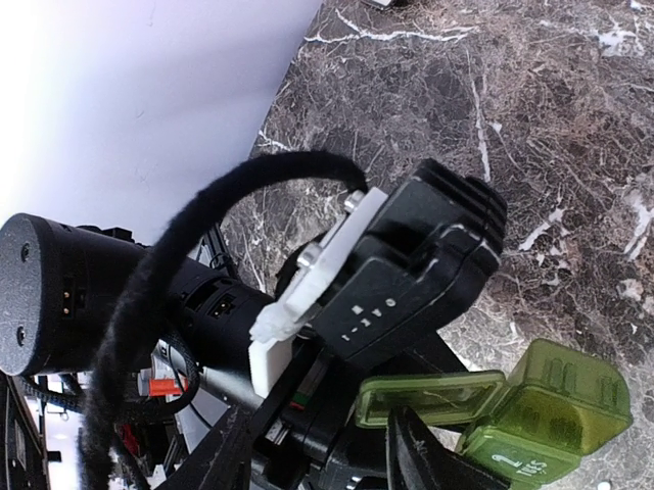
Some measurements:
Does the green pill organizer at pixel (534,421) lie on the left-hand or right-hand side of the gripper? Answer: I'd say right.
